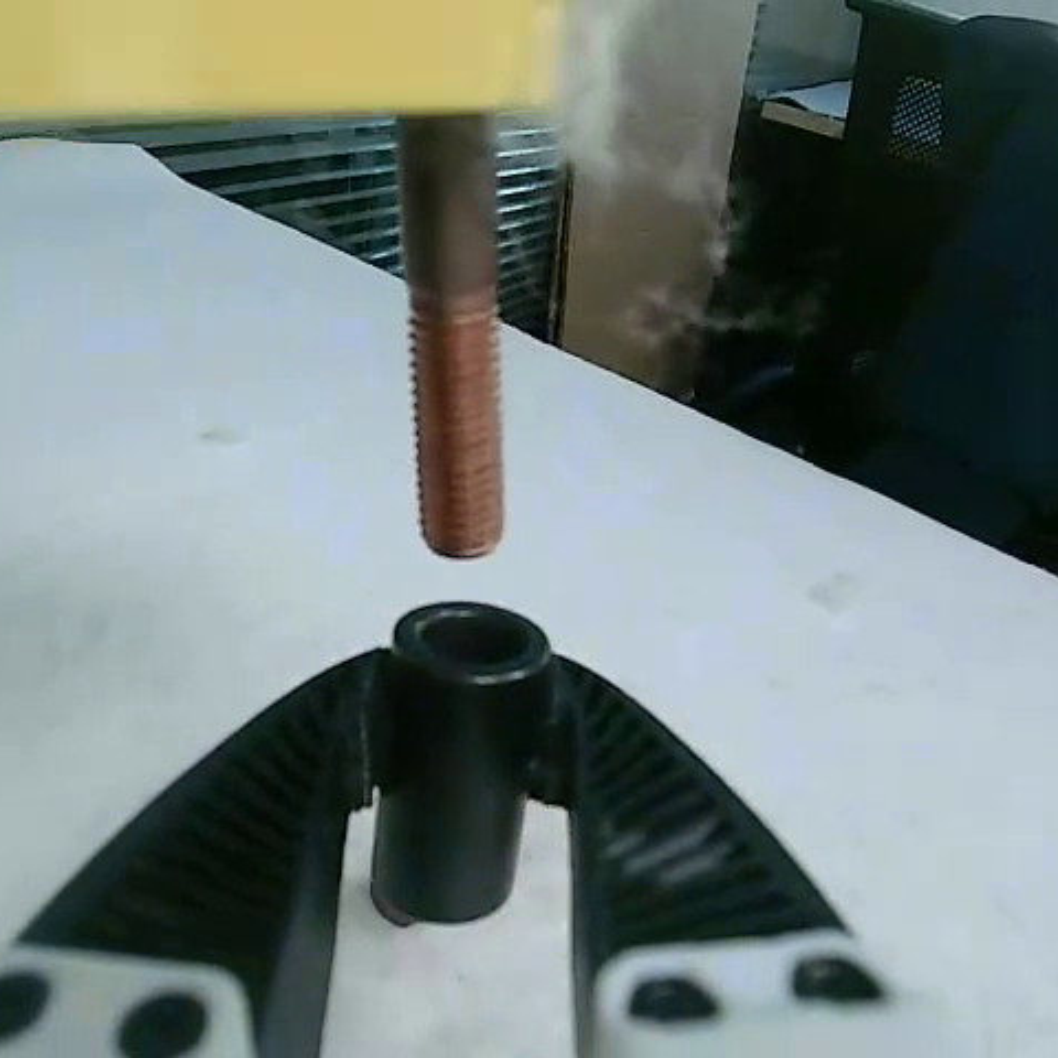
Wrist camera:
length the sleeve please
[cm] around 4.2 centimeters
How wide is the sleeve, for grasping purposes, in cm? About 2.0 centimeters, judging by the image.
